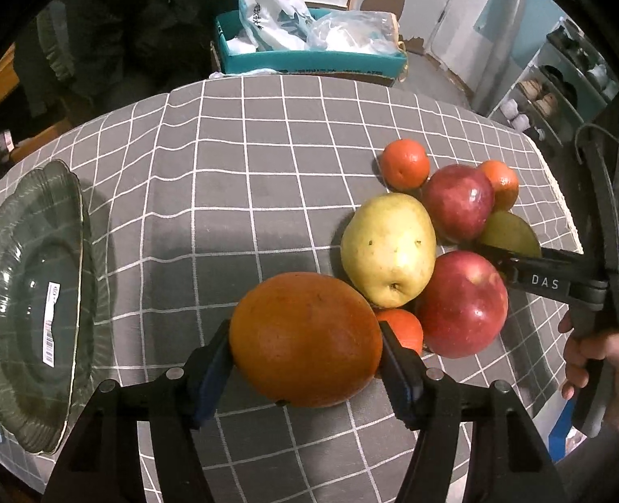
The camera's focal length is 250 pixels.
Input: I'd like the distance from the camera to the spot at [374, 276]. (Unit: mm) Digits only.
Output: 129
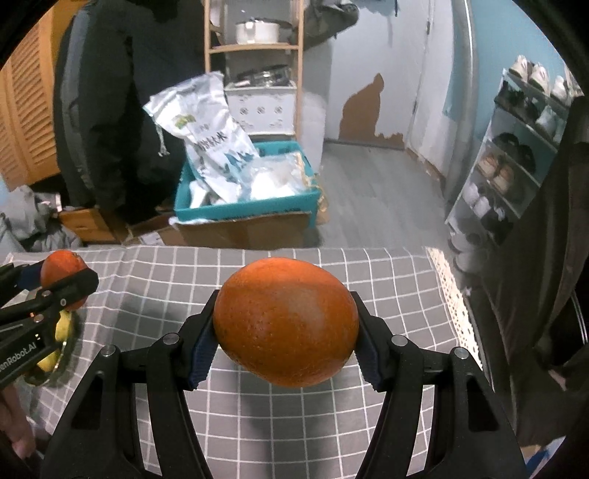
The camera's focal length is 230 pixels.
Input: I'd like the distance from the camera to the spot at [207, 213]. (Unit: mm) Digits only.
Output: 499
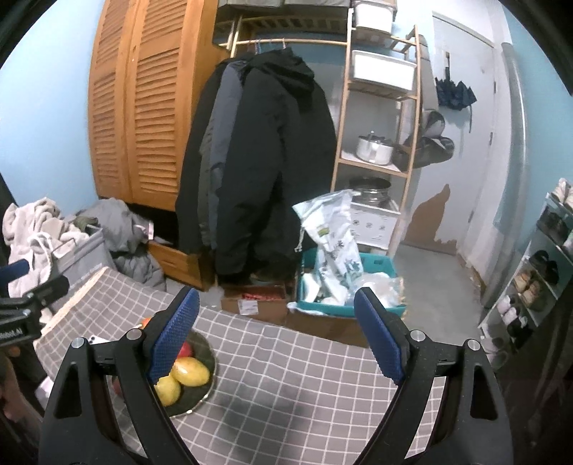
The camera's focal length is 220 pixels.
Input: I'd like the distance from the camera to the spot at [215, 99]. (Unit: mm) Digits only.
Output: 613
